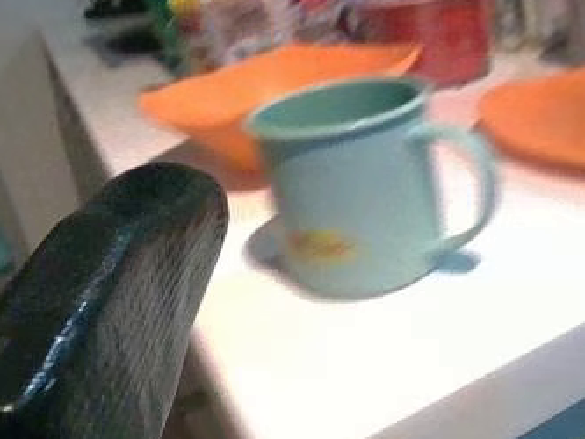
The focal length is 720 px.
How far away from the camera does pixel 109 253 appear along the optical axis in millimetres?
75

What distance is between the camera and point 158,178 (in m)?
0.093

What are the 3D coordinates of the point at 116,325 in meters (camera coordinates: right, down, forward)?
(-0.016, 0.010, 0.072)

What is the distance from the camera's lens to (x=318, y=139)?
1.010 ft

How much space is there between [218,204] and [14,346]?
4.1cm

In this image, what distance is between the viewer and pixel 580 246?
0.314 meters

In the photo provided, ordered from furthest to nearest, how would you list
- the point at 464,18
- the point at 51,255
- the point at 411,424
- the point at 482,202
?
the point at 464,18
the point at 482,202
the point at 411,424
the point at 51,255

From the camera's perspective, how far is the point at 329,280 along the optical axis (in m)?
0.331

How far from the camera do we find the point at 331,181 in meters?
0.315

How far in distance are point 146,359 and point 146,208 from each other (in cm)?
1.7

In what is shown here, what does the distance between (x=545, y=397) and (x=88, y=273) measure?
0.809 feet

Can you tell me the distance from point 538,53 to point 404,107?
39.9 cm

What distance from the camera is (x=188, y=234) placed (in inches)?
3.60

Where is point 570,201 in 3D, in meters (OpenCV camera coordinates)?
(0.142, -0.009, 0.353)

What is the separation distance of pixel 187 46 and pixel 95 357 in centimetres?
63.2

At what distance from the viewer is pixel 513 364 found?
26.7 cm

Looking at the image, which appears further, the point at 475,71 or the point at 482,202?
the point at 475,71

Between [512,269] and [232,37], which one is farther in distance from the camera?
[232,37]

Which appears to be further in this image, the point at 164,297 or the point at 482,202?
the point at 482,202

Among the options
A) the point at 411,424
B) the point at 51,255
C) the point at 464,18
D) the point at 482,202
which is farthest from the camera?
the point at 464,18

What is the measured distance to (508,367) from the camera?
266 mm

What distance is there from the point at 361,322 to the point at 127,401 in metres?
0.234

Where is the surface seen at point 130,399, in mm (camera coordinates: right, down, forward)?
(-16, 18, 77)
